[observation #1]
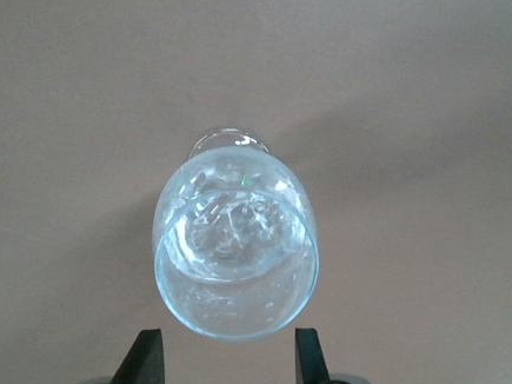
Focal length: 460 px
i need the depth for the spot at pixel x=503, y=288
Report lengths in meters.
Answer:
0.405
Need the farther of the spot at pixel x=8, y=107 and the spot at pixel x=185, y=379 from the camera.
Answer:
spot at pixel x=185, y=379
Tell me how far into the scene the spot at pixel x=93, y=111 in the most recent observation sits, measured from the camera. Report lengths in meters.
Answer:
0.349
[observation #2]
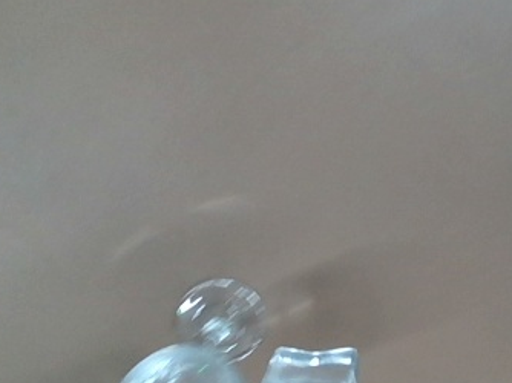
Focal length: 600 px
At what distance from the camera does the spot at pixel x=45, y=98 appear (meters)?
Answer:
0.469
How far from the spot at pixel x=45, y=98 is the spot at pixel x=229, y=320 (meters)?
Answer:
0.219
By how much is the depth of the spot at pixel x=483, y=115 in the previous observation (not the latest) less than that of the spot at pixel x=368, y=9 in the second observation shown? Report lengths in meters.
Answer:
0.063
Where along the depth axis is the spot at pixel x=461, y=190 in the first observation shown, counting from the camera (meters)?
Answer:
0.383
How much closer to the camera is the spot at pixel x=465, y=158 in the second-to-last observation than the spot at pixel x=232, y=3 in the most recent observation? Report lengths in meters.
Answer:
0.067
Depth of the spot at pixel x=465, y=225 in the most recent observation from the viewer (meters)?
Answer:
0.451
